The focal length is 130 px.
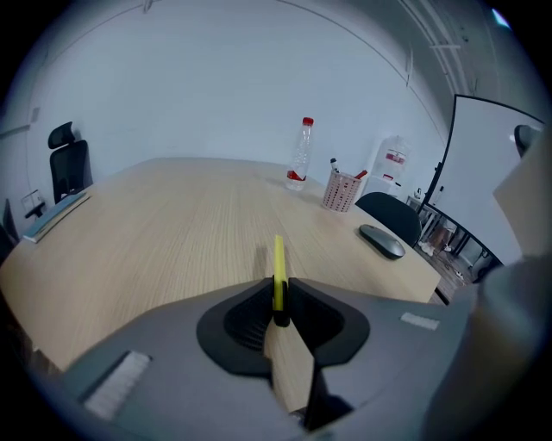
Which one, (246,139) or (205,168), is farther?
(246,139)

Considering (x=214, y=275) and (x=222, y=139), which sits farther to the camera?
(x=222, y=139)

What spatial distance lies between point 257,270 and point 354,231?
22.9cm

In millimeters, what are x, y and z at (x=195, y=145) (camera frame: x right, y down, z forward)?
(-530, -467, 692)

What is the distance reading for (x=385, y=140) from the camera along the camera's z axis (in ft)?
3.242

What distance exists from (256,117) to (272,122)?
0.114 meters

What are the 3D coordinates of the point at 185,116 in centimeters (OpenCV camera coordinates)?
(-56.3, -62.5, 57.6)

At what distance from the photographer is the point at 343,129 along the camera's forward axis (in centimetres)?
89.2

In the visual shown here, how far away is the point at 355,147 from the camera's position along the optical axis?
1.009 meters

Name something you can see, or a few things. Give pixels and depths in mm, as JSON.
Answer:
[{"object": "pale wood-grain desk", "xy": [172, 225], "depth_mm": 169}]

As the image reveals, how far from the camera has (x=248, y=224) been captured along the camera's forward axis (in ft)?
0.697

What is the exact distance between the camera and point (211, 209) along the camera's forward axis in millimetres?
227

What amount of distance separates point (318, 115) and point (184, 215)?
1068 millimetres

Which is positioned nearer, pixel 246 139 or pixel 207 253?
pixel 207 253

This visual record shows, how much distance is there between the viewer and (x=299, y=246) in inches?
7.39

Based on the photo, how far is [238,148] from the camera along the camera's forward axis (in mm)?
785

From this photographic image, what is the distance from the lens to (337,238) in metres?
0.226

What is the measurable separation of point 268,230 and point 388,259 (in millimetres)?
228
